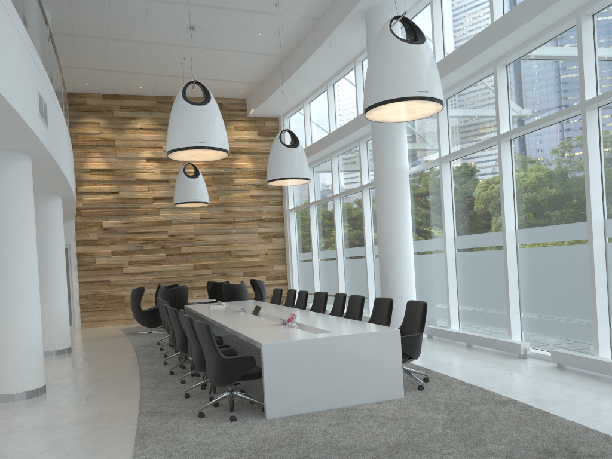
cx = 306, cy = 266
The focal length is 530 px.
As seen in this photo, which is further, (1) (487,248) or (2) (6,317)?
(1) (487,248)

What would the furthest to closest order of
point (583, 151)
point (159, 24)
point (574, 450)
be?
point (159, 24), point (583, 151), point (574, 450)

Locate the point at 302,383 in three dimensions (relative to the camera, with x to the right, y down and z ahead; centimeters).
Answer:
(-4, 116, 521)

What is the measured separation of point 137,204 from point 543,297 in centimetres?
1184

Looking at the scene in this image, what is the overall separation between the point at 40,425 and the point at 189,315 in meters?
5.88

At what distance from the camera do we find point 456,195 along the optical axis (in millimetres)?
9177

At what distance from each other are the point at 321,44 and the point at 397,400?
8517 mm

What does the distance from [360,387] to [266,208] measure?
1179 cm

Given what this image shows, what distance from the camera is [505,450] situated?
3.94 metres

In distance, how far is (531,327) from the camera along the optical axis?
24.9ft

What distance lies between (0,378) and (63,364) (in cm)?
265

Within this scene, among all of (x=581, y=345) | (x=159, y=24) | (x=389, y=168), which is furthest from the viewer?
(x=159, y=24)

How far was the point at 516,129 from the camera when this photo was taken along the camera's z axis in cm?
739

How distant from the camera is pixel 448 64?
27.0 ft

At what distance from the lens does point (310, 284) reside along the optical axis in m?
15.8

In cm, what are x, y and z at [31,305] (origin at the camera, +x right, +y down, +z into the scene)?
(-346, 50, 668)

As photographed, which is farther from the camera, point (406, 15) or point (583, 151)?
point (406, 15)

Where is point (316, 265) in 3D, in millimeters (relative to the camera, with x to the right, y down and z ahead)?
(300, -33, 15216)

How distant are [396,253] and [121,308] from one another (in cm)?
909

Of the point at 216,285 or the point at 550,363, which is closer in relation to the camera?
the point at 550,363

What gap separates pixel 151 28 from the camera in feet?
37.3

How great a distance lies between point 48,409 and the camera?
6006mm

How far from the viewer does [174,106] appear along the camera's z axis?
7.26 meters
